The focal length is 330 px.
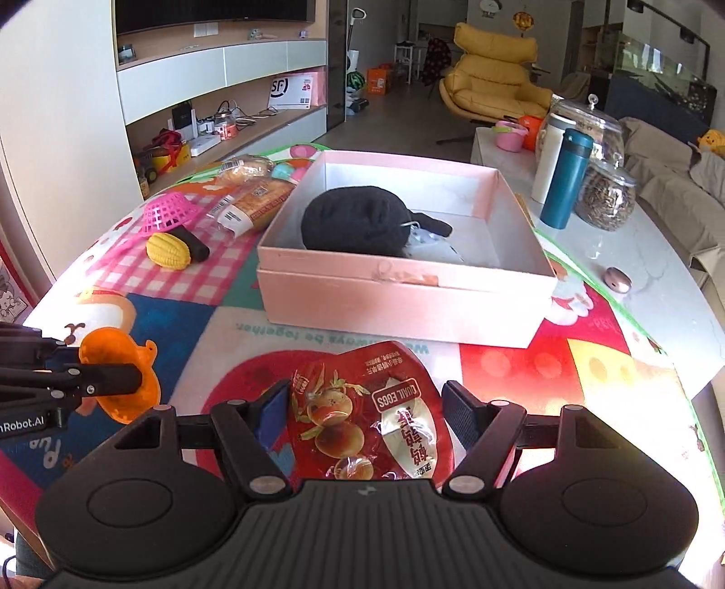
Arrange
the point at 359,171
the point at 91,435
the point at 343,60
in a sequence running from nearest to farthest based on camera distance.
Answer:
1. the point at 91,435
2. the point at 359,171
3. the point at 343,60

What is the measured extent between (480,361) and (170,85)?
131.3 centimetres

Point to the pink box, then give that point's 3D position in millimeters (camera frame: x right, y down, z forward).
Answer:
(408, 308), at (27, 3, 222)

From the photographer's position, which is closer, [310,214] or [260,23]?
[310,214]

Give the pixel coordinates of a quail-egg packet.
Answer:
[367,417]

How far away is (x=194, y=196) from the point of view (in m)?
0.398

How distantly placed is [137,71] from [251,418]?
122.6 centimetres

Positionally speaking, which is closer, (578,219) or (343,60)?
(578,219)

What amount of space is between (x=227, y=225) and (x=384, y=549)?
32.7cm

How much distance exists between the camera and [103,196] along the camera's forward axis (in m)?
0.777

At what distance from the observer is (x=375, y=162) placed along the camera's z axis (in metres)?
0.345

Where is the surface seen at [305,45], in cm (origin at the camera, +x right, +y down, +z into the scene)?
(-38.1, -160.0, 161.0)

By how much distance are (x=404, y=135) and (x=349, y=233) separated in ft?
8.023

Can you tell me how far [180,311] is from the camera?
254 mm

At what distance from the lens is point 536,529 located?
0.134ft

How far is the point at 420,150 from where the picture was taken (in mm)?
2082

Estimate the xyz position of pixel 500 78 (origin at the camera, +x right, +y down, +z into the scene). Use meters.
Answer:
(0.968, -1.644, 1.914)

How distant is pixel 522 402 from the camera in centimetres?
20.3

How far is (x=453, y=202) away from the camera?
0.366m
